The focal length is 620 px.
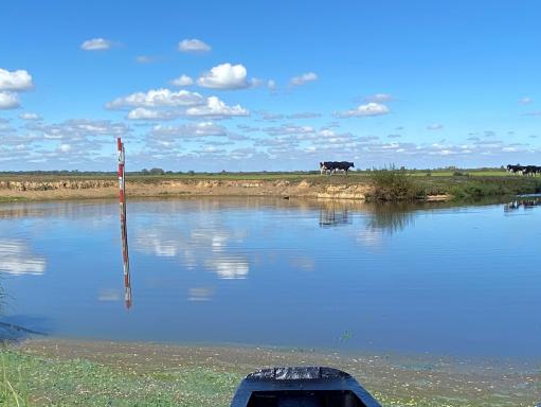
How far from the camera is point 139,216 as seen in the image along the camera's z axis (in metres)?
41.3

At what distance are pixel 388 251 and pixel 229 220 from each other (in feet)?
51.6

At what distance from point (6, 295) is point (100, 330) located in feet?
11.1

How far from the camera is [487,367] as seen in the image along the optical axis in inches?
363

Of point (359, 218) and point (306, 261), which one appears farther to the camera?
point (359, 218)

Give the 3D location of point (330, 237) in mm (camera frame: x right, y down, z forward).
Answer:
(2603, 1568, 27073)

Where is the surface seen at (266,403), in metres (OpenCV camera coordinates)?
(-0.04, 1.93, 5.83)

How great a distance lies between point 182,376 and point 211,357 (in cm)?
116

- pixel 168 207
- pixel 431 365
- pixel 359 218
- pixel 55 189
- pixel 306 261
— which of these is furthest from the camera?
pixel 55 189

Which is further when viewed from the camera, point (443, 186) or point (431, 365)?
point (443, 186)

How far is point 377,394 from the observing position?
7.75m

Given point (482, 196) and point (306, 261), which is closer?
point (306, 261)

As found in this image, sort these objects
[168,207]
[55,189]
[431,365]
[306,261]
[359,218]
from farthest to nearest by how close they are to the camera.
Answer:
[55,189] → [168,207] → [359,218] → [306,261] → [431,365]

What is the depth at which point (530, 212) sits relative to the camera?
41794mm

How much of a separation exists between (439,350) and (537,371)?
63.4 inches

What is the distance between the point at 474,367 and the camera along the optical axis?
9199mm

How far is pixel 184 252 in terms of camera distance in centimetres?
2216

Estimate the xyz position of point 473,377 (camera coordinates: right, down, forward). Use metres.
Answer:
(2.88, 2.48, 8.64)

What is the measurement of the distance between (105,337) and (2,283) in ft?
20.9

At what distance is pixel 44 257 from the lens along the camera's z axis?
21.3 meters

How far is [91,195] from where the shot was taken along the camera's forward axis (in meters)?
70.8

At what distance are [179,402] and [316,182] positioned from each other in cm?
6398

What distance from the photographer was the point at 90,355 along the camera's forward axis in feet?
31.3
